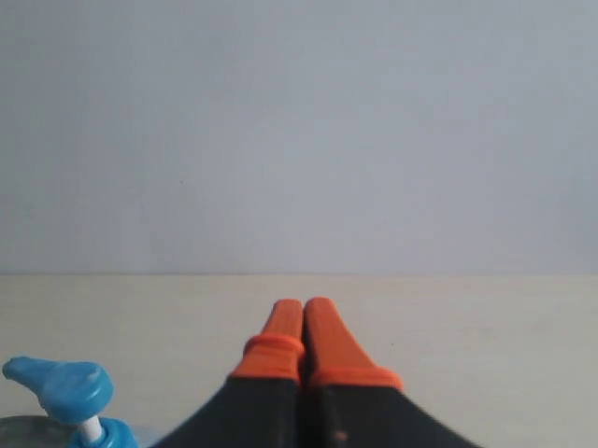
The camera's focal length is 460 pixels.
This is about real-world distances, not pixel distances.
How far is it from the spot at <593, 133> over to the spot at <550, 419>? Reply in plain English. Roughly 33.9 cm in a straight line.
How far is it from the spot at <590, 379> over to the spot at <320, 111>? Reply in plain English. Roughly 43.9 cm in a straight line.
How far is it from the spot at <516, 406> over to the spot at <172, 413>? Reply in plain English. Roughly 37.0 cm in a straight line.
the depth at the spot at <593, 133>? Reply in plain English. 57.1 cm from the camera.
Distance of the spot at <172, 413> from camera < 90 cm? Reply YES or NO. YES
